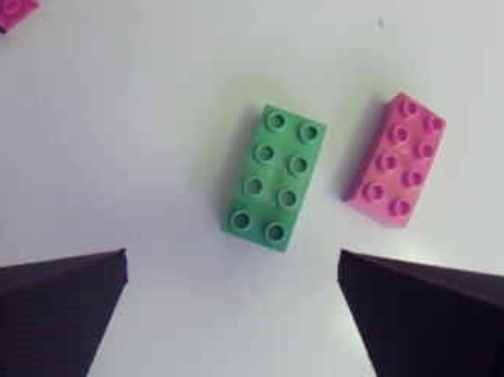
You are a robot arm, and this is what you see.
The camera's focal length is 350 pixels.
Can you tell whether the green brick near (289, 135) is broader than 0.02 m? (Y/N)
Y

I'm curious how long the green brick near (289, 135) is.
Best guess, 0.063 m.

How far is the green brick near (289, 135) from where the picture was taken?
I'd say 0.162 m.

